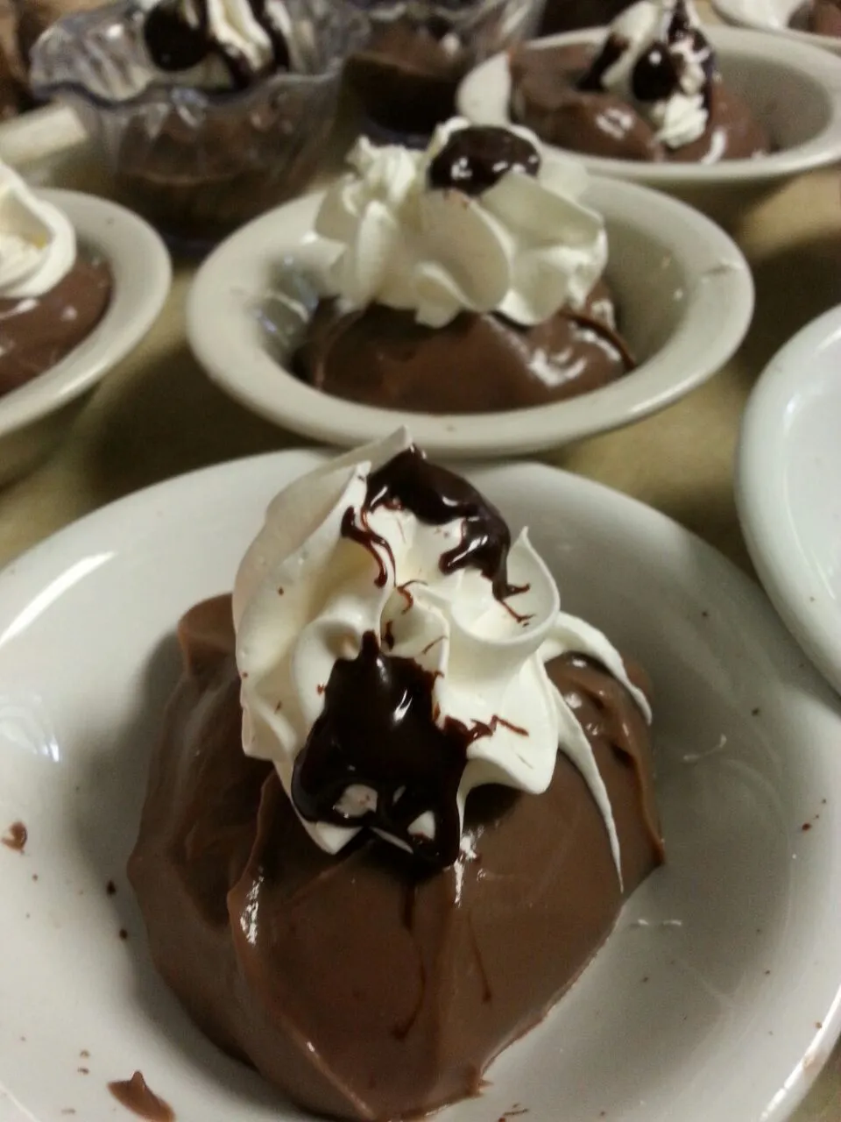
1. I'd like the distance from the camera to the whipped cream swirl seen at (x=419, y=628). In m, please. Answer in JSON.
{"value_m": 0.217}
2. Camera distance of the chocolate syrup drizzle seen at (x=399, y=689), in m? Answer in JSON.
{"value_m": 0.212}
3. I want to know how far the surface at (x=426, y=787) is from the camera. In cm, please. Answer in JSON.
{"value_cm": 20.9}
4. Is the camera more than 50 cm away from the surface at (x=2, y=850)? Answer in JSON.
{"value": false}
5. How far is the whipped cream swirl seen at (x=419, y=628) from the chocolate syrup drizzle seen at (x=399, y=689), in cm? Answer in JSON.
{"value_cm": 1.0}
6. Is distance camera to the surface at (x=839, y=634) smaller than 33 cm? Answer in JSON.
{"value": true}
